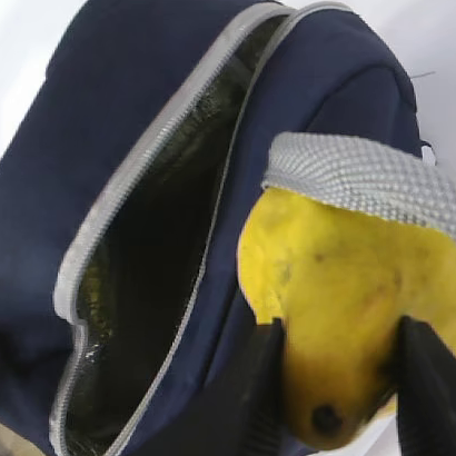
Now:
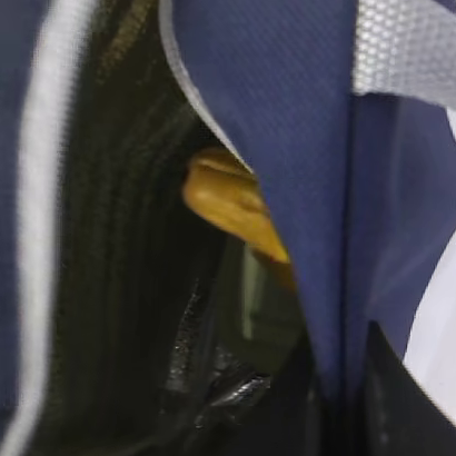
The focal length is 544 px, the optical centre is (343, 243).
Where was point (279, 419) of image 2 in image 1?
on the gripper
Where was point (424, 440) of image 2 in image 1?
on the gripper
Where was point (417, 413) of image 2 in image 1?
on the gripper
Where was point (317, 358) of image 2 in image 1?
on the gripper
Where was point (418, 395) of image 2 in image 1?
on the gripper
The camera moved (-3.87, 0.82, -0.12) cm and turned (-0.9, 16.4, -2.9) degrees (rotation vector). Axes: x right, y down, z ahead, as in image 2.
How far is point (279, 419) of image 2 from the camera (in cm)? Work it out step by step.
Match in image 1: it moves with the camera, so can't triangulate
Estimated depth ≈ 8.0 cm
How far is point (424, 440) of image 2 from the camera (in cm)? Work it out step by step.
Match in image 1: it moves with the camera, so can't triangulate
Estimated depth ≈ 7.4 cm
